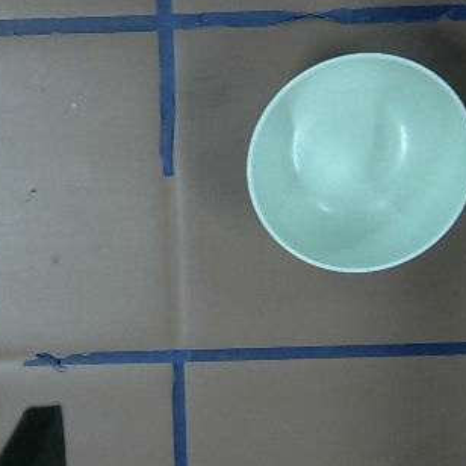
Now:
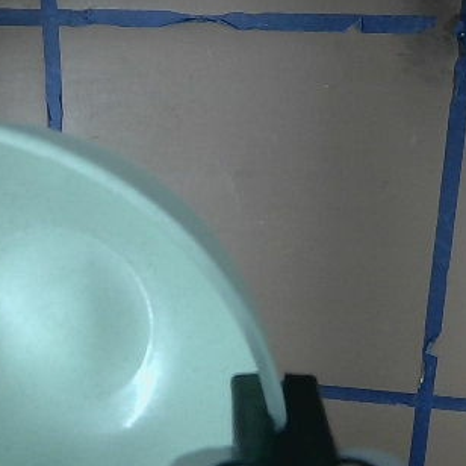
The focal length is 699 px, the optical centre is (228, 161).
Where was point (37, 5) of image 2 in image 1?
[152, 11]
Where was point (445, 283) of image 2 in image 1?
out of view
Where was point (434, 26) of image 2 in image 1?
out of view
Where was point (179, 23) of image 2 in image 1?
[289, 21]
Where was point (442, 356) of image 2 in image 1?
out of view
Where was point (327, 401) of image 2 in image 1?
[422, 358]
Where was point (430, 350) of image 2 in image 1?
out of view
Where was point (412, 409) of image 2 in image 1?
out of view
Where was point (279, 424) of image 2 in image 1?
on the gripper
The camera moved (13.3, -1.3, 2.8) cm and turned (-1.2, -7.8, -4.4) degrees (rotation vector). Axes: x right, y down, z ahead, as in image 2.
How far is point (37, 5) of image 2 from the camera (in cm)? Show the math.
Same point in image 1: (152, 11)
Lens distortion: small
Corrected for the turn = (152, 11) rotated by (1.2, 7.8, 4.4) degrees = (260, -5)
Parallax in x = 260 − 37 = 223 px
Pixels from centre = 260 − 228 = 32 px
Depth = (focal length × move right − pixels from centre × move ahead) / parallax = (699 × 13.3 − 32 × 2.8) / 223 = (9296.7 − 89.6) / 223 = 9207.1 / 223 = 41.3 cm
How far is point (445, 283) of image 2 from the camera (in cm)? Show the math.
Same point in image 1: out of view, so can't triangulate
Depth ≈ 42.5 cm
